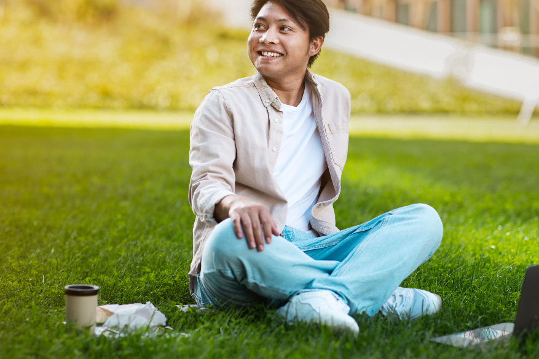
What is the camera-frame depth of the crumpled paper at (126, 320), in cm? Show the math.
Opposite edges: (96, 322), (164, 314)
Real size across the view ≈ 26.4 cm
Size in pixels = √((164 − 96)² + (322 − 314)²) = 68 px
Focal length ≈ 670 px
Depth = focal length × real size / size in pixels = 670 × 26.4 / 68 = 260.1 cm
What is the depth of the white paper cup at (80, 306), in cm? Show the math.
Opposite edges: (91, 284), (91, 333)
Real size across the view ≈ 17.5 cm
Size in pixels = 333 − 284 = 49 px
Depth = focal length × real size / size in pixels = 670 × 17.5 / 49 = 239.3 cm
